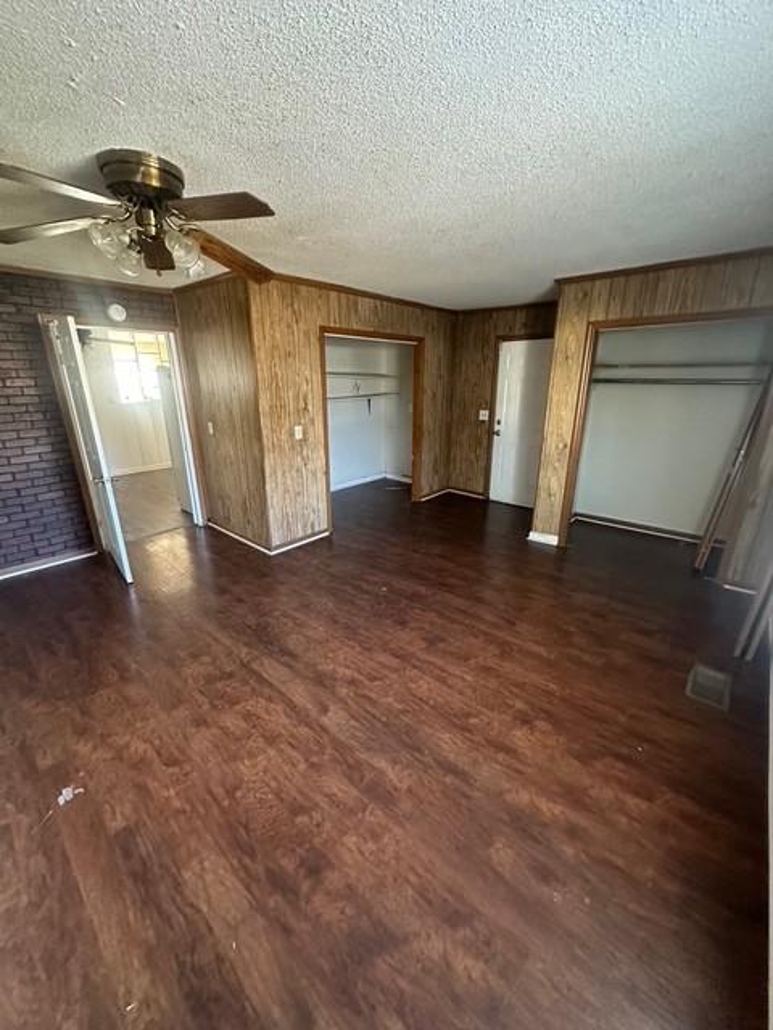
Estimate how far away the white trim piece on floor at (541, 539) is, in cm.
421.1
